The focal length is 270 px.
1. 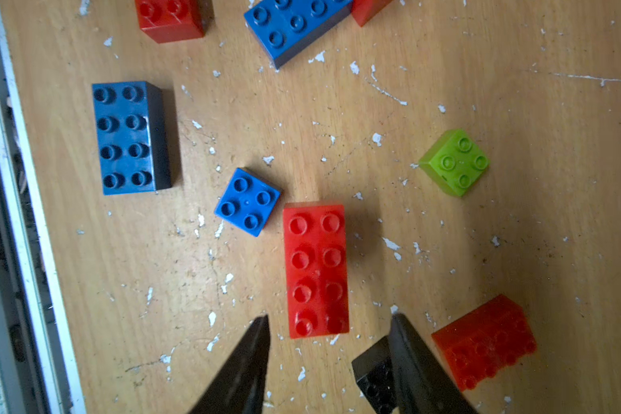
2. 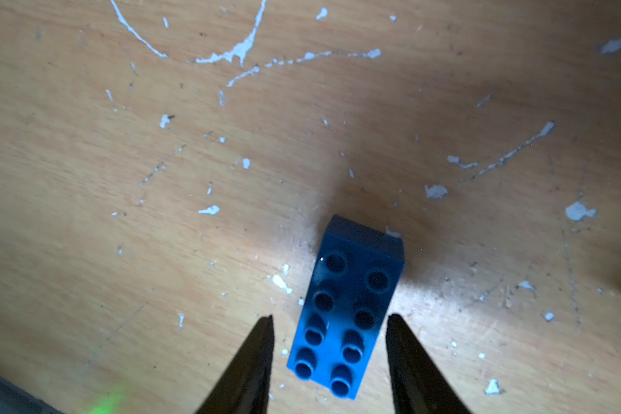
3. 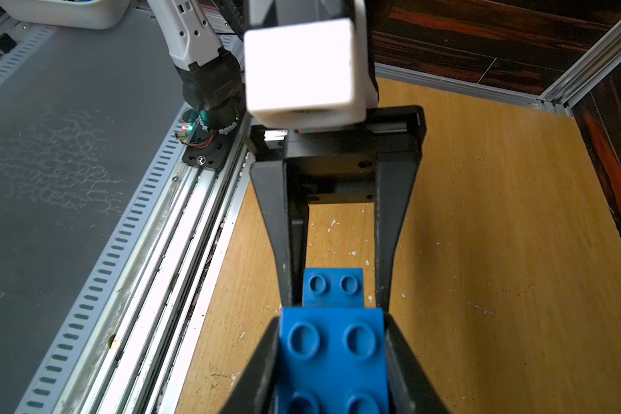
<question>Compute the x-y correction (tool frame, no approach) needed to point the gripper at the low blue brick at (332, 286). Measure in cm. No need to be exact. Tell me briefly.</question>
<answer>Approximately 0 centimetres to the right and 1 centimetre up.</answer>
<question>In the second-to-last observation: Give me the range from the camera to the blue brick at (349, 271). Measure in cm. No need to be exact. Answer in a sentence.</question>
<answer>That's 10 centimetres.</answer>
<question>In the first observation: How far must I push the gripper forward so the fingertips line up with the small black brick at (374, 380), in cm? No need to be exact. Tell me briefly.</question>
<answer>Estimated 4 centimetres.</answer>
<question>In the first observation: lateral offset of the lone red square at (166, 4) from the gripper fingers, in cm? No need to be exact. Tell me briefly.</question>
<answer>9 centimetres to the left, roughly.</answer>
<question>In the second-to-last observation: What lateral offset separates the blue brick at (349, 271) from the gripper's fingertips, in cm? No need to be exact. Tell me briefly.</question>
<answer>Probably 1 centimetre to the right.</answer>
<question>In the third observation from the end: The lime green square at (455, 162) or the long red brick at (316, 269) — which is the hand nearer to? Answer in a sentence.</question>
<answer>The long red brick, it's closer.</answer>
